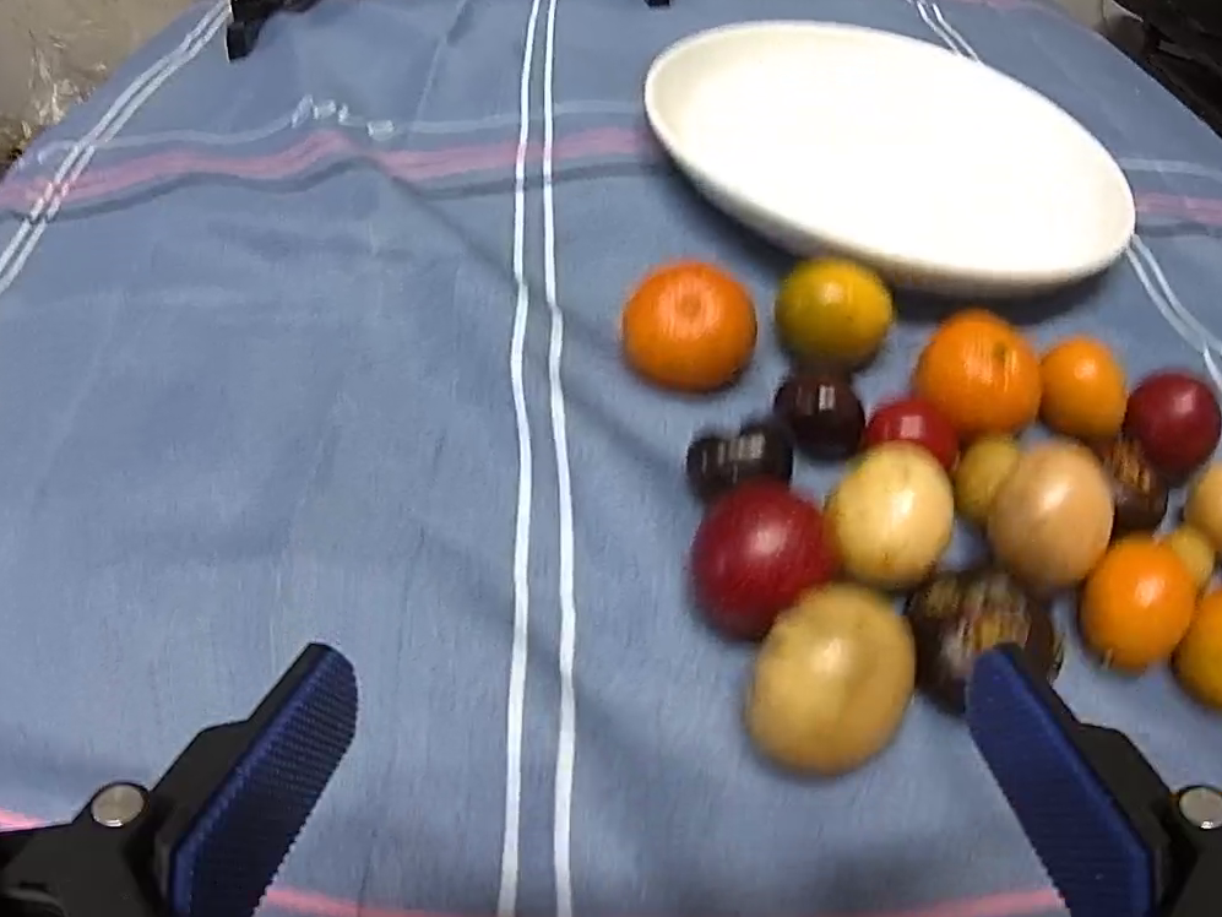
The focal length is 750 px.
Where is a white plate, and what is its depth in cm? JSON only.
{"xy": [901, 155], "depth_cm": 37.1}
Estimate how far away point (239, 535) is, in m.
0.21
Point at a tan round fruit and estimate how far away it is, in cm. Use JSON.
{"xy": [832, 669], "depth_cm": 15.8}
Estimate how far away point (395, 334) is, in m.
0.27
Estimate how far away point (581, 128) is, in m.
0.37
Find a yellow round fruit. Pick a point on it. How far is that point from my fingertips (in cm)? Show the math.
Where the fingertips would meet: at (656, 628), depth ≈ 13.1 cm
Yellow round fruit: at (832, 309), depth ≈ 25.1 cm
Ahead = object depth - fingertip depth = 25.1 - 13.1 = 12.0 cm
Right of the fingertips ≈ 6.0 cm
Down from the fingertips ≈ -7.7 cm
Straight-line distance = √(ahead² + right² + down²) = √(12.0² + 6.0² + (-7.7)²) = 15.5 cm
